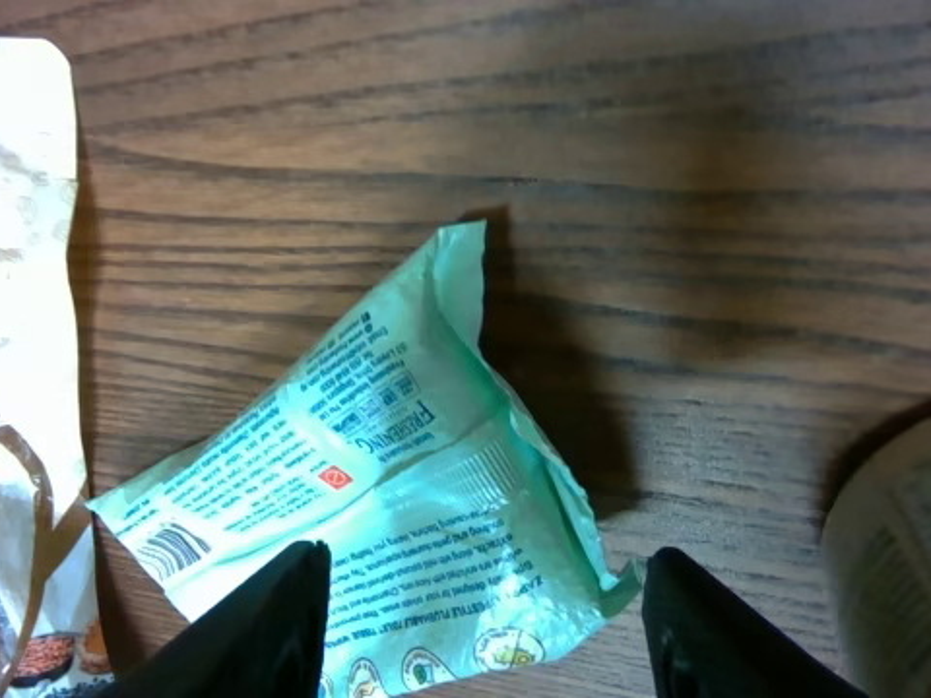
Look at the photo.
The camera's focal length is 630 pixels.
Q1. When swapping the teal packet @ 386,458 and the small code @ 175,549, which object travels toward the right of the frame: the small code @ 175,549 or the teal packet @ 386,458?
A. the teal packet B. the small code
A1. B

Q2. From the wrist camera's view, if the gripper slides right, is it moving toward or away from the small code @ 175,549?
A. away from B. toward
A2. A

